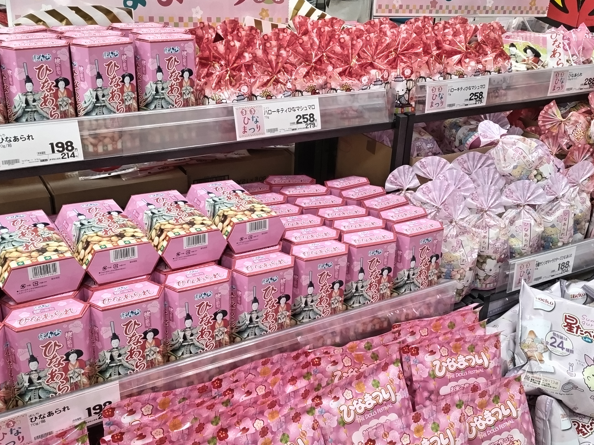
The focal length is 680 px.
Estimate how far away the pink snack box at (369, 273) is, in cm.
100.3
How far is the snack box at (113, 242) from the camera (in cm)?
86.3
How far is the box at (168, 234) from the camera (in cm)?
91.0
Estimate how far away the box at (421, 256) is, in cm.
105.1
